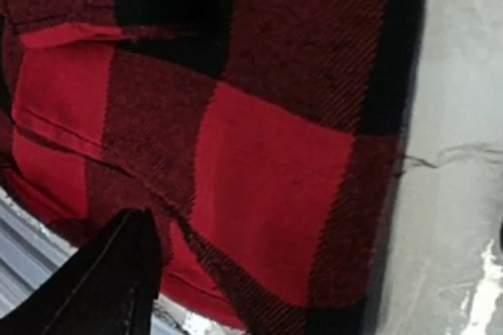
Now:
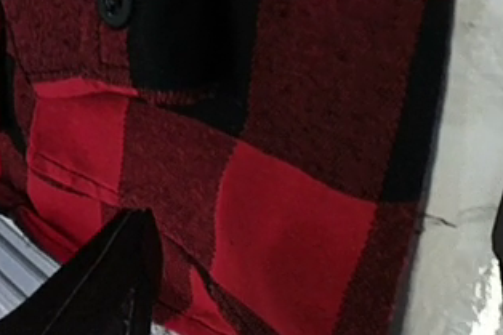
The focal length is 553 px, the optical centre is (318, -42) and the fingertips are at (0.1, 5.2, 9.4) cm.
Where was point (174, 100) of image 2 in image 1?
[157, 35]
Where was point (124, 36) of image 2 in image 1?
out of view
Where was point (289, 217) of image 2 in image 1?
[268, 157]
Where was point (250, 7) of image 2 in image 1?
out of view
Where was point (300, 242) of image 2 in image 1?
[278, 183]
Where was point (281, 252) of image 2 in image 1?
[259, 195]
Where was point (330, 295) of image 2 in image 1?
[307, 235]
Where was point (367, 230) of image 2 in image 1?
[345, 163]
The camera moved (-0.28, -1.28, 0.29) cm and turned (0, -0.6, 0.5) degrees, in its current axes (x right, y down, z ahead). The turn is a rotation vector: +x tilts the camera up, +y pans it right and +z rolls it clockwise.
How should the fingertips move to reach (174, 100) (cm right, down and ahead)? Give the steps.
Same point in image 1: (157, 35)
Lens distortion: small
With the camera's turn undone = (157, 35) rotated by (0, 0.6, -0.5) degrees = (164, 36)
Disparity in y = 36 − 100 = -64 px
Pixels from centre = 36 − (-42) = 78 px
Depth = (focal length × move down − pixels from centre × move ahead) / disparity = (553 × (-1.28) − 78 × 0.29) / (-64) = (-707.84 − 22.62) / (-64) = -730.46 / (-64) = 11.4 cm
Right of the camera ≈ -3.1 cm
Down from the camera ≈ 3.1 cm
From the fingertips = (right, down, depth) − fingertips = (-3.1, 3.1, 11.4) − (0.1, 5.2, 9.4) = (-3.2, -2.1, 2.0) cm
Between the fingers? no
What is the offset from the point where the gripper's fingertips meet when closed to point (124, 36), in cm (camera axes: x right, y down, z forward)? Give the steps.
Same point in image 1: out of view, so can't triangulate
Depth ≈ 11.6 cm
Right of the camera ≈ -4.3 cm
Down from the camera ≈ 1.7 cm
From the fingertips = (right, down, depth) − fingertips = (-4.3, 1.7, 11.6) − (0.1, 5.2, 9.4) = (-4.4, -3.5, 2.2) cm
Between the fingers? no
